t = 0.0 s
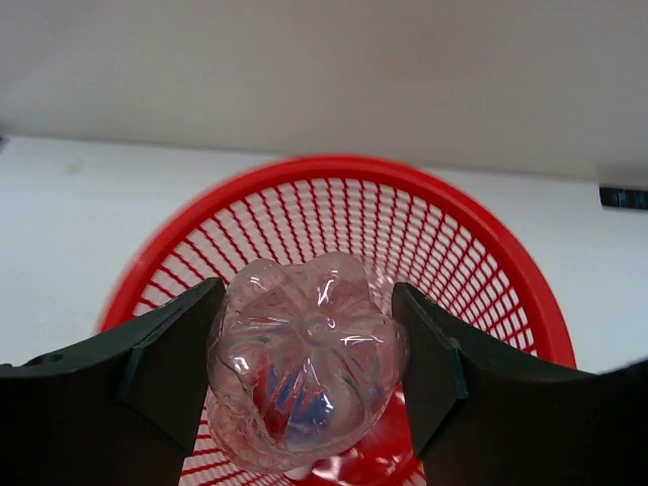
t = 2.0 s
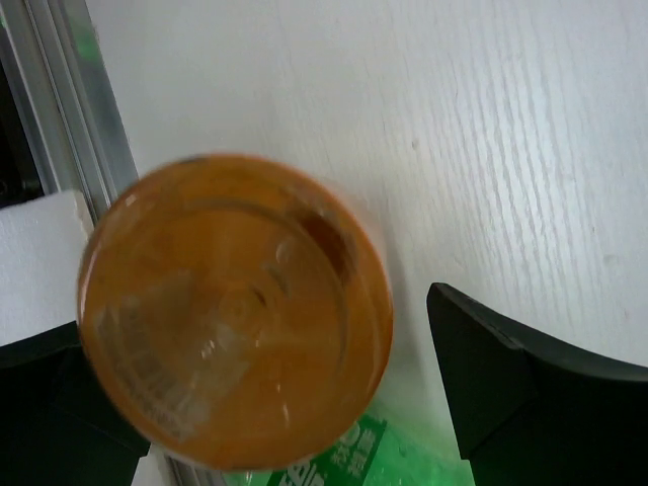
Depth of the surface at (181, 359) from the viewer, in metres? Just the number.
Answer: 0.082
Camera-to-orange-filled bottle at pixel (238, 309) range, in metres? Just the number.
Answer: 0.081
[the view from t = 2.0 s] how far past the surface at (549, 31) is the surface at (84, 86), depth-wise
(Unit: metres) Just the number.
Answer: 0.036
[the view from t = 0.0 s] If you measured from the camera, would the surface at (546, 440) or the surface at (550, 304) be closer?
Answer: surface at (546, 440)
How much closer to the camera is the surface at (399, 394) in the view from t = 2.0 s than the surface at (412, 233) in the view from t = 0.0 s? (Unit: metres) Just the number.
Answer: 0.087
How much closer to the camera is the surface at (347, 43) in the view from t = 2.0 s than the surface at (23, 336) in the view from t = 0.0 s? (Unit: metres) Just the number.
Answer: 0.304
